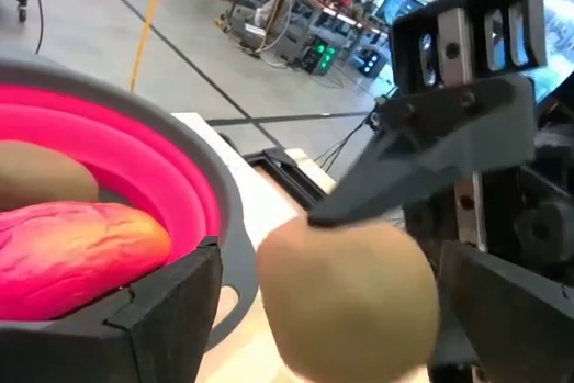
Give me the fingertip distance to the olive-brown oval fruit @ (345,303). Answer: 2.8 cm.
